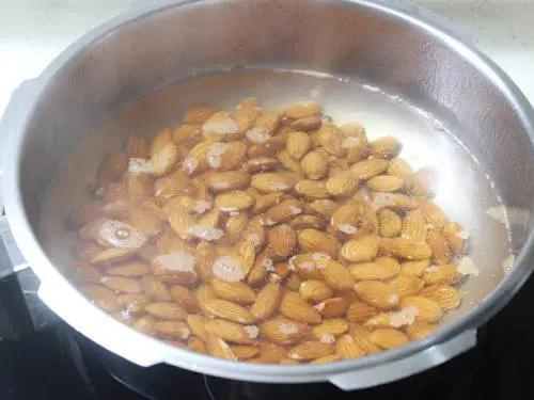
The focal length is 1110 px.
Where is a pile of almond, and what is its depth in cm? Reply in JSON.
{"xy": [270, 239], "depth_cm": 49.6}
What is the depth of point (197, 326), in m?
0.454
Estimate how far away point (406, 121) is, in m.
0.571
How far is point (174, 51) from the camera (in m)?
0.565
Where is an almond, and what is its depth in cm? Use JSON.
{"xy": [285, 331], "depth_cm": 45.8}
